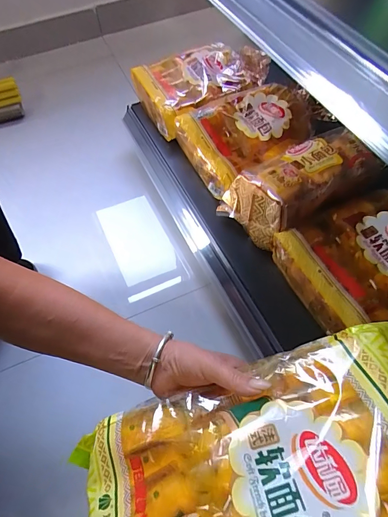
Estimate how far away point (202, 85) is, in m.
0.677
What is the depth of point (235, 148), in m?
0.573
